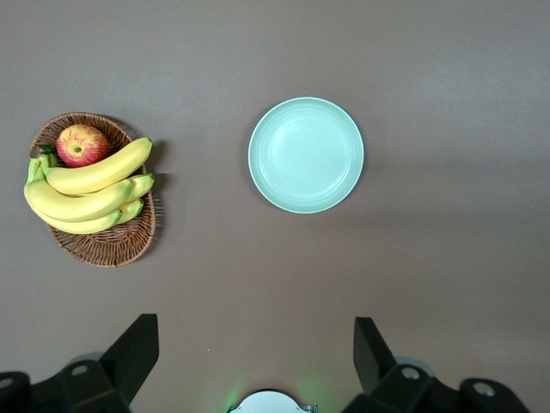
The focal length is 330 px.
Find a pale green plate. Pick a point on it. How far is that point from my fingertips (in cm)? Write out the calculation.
Where the fingertips would meet: at (256, 336), depth ≈ 16.4 cm
Pale green plate: at (306, 155), depth ≈ 59.2 cm
Ahead = object depth − fingertip depth = 59.2 − 16.4 = 42.8 cm
Right of the fingertips ≈ 6.1 cm
Down from the fingertips ≈ -16.0 cm
Total distance = √(ahead² + right² + down²) = √(42.8² + 6.1² + (-16.0)²) = 46.1 cm
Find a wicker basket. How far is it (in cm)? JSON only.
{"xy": [112, 245], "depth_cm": 63.5}
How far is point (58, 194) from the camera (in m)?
0.532
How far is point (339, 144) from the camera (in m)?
0.583
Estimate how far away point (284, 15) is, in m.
0.541
